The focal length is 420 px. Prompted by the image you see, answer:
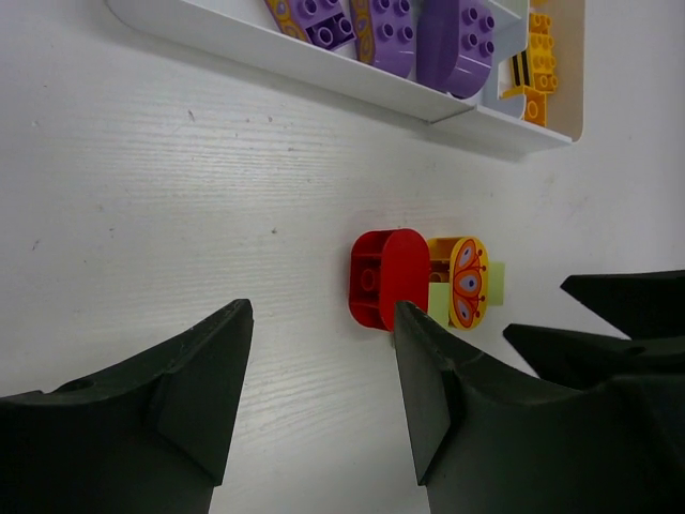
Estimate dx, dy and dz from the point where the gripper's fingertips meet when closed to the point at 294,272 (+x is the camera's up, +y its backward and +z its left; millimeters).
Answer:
(11, -94, 23)

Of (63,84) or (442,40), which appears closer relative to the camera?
(63,84)

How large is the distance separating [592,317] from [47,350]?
472 mm

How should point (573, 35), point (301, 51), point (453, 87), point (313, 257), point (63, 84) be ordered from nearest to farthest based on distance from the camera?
point (63, 84)
point (301, 51)
point (313, 257)
point (453, 87)
point (573, 35)

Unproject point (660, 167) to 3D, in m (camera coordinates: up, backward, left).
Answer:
(0.124, -0.536, -0.409)

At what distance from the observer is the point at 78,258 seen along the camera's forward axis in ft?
0.605

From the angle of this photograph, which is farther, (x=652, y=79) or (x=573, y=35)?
(x=652, y=79)

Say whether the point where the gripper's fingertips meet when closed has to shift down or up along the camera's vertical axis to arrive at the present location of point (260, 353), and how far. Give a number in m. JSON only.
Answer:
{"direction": "down", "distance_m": 0.034}

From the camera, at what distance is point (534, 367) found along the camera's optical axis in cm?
24.7

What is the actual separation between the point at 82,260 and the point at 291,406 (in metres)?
0.134

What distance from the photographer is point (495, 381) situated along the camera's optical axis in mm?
77

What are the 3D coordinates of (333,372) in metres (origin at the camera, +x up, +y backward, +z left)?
(-0.068, -0.260, 0.007)

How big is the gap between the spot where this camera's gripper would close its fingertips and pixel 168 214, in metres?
0.106

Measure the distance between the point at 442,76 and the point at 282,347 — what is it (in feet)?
0.644

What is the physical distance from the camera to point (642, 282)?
26.0 centimetres

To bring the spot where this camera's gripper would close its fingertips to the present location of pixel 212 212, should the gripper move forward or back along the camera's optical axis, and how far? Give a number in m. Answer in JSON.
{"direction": "forward", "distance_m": 0.067}

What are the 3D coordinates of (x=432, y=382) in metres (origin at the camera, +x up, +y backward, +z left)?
(-0.027, -0.093, -0.020)

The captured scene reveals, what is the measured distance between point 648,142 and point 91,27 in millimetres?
591

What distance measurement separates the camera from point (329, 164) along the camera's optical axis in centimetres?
25.6

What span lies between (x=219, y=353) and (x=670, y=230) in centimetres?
65.4

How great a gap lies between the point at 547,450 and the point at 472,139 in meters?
0.311

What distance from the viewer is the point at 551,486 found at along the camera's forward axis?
0.161 ft

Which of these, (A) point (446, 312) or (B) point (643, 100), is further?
(B) point (643, 100)

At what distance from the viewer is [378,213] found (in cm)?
27.7

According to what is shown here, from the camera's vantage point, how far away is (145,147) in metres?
0.198

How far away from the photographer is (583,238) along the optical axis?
428mm

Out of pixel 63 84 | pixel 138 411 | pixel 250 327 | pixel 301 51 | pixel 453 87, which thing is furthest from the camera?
pixel 453 87
